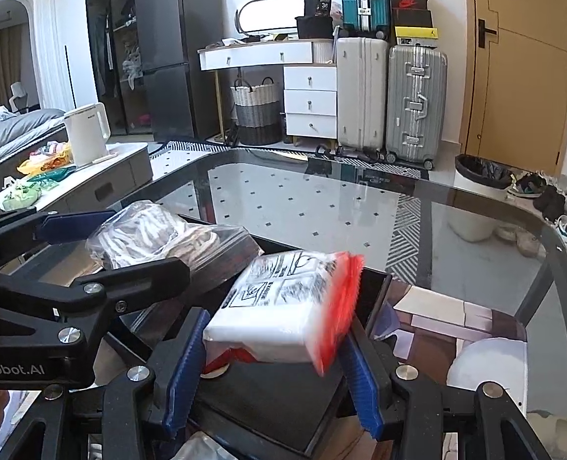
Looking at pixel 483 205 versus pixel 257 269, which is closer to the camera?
pixel 257 269

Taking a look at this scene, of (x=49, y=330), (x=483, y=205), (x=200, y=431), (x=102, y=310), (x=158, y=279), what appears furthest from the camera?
(x=483, y=205)

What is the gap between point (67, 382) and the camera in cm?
6.5

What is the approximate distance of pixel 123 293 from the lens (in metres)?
0.103

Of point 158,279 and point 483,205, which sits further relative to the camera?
point 483,205

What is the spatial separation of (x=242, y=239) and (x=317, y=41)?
1848 millimetres

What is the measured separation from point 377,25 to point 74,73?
2.968 metres

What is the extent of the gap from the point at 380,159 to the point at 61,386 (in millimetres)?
1919

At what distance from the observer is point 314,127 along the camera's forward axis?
188.8 centimetres

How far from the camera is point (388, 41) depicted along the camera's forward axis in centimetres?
146.3

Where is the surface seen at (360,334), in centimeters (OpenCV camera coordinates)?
(2.6, 3.5, 9.5)

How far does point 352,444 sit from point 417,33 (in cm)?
192.5

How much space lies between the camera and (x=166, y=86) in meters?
2.061

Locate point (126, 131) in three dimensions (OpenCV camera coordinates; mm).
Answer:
(-1537, -990, 2593)

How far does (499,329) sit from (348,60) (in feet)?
5.653

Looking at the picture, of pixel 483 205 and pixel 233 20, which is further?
pixel 233 20

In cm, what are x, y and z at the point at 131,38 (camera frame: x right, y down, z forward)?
(-132.1, -171.0, 202.9)

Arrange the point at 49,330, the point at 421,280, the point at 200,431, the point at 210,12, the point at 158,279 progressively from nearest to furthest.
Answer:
the point at 49,330, the point at 158,279, the point at 200,431, the point at 421,280, the point at 210,12

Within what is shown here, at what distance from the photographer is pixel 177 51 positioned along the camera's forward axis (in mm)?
1860

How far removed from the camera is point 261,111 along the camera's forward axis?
1.971m

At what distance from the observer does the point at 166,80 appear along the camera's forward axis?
203.0 cm

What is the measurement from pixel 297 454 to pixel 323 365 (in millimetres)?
43

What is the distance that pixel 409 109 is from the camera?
1.542m
